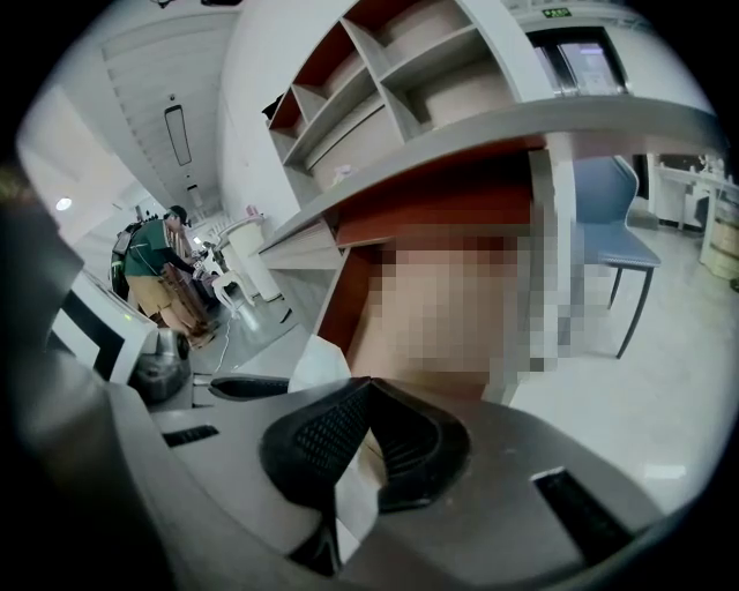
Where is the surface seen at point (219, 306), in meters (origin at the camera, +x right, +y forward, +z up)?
(-2.647, 2.478, -0.274)

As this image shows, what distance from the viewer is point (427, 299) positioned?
18.3cm

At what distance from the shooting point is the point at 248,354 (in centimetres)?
81.2

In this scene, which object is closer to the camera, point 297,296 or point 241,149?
point 297,296

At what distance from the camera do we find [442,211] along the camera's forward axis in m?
0.11

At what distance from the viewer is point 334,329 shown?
219 millimetres

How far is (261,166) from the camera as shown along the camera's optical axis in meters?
1.07

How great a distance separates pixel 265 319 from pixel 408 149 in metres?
1.41

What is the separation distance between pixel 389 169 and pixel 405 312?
0.15 m

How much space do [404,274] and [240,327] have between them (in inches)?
60.90

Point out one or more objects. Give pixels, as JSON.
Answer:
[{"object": "blue chair", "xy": [618, 219]}]

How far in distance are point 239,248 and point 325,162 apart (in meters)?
1.17

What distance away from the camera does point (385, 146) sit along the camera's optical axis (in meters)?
0.47

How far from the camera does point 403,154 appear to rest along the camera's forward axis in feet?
0.22

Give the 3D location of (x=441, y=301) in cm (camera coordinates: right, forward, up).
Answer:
(7.4, 17.1, -1.1)

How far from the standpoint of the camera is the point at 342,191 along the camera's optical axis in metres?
0.10

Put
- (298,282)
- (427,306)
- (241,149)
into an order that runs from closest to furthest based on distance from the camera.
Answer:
(427,306)
(298,282)
(241,149)

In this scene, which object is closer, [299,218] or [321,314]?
[299,218]
